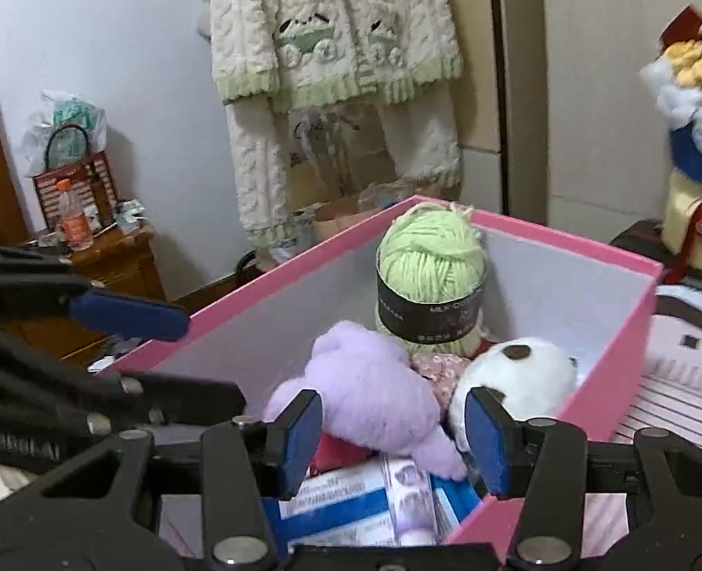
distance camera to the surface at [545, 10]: 878mm
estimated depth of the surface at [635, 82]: 785mm
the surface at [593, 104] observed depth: 870mm
